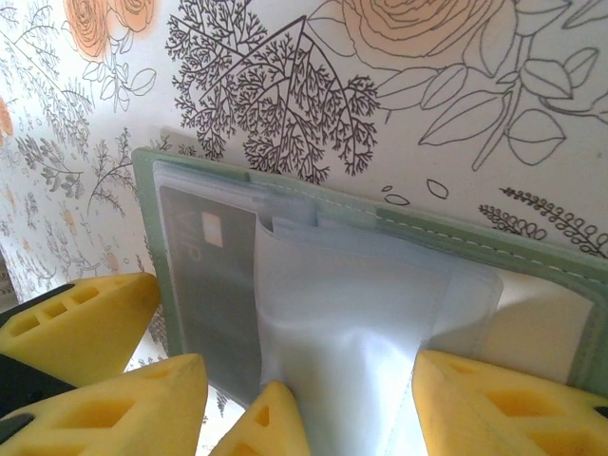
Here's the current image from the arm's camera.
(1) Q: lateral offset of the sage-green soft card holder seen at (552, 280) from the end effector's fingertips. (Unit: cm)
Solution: right by 4.5 centimeters
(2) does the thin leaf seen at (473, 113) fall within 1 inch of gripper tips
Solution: no
